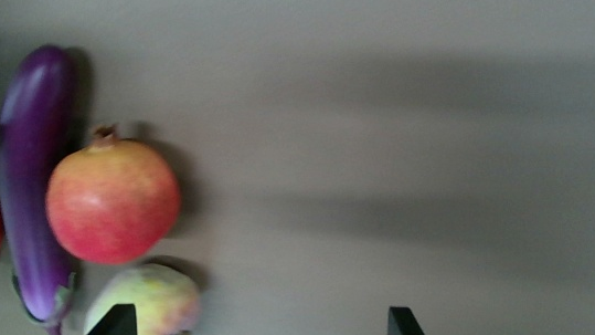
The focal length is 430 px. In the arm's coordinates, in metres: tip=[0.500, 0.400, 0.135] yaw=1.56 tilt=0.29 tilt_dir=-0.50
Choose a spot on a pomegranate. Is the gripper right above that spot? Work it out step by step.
Pomegranate: pixel (113, 205)
Spot straight below the gripper: (304, 175)
Gap right in the image ≈ -0.101 m
Gap up in the image ≈ 0.006 m, ignoring height (the point only appears below the landing spot because of the viewpoint)
Image right, in the arm's axes = (cos(yaw), sin(yaw)) = (cos(1.56), sin(1.56)) = (0.011, 1.000)
Image up, in the arm's axes = (-sin(yaw), cos(yaw)) = (-1.000, 0.011)
Move = gap right · image right + gap up · image up = -0.101 · (0.011, 1.000) + 0.006 · (-1.000, 0.011) = (-0.007, -0.101) m
New position = tip + move = (0.500, 0.400) + (-0.007, -0.101) = (0.493, 0.299) m
Distance to move = √((-0.007)² + (-0.101)²) = 0.101 m
Lined up (within 0.02 m)? 0.101 ≥ 0.02, so no
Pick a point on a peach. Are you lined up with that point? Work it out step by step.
Peach: pixel (148, 321)
Spot straight below the gripper: (304, 175)
Gap right in the image ≈ -0.098 m
Gap up in the image ≈ -0.086 m
Image right, in the arm's axes = (cos(yaw), sin(yaw)) = (cos(1.56), sin(1.56)) = (0.011, 1.000)
Image up, in the arm's axes = (-sin(yaw), cos(yaw)) = (-1.000, 0.011)
Move = gap right · image right + gap up · image up = -0.098 · (0.011, 1.000) + (-0.086) · (-1.000, 0.011) = (0.085, -0.099) m
New position = tip + move = (0.500, 0.400) + (0.085, -0.099) = (0.585, 0.301) m
Distance to move = √(0.085² + (-0.099)²) = 0.130 m
Lined up (within 0.02 m)? 0.130 ≥ 0.02, so no
